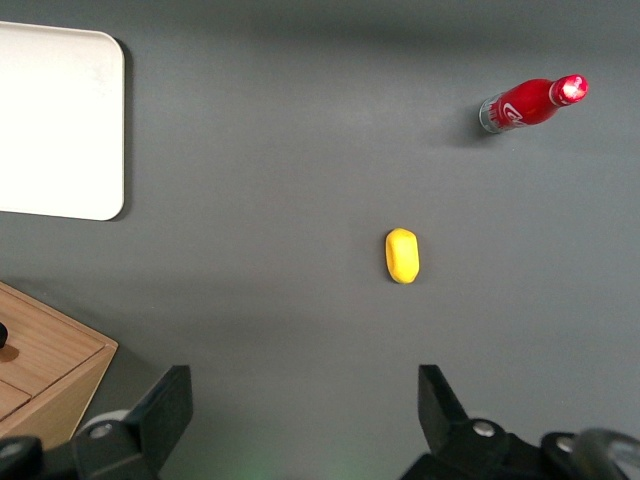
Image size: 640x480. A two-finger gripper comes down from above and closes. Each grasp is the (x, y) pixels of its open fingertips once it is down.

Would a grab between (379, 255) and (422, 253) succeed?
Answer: Yes

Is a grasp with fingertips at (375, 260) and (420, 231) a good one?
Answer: Yes

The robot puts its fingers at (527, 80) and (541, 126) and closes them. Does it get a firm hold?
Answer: No

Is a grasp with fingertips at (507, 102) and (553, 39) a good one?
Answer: No

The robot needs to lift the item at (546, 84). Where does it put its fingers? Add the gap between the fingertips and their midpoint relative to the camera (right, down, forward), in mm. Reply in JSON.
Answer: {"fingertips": [[546, 72], [556, 119]], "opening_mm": 50, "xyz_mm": [240, -153, 404]}

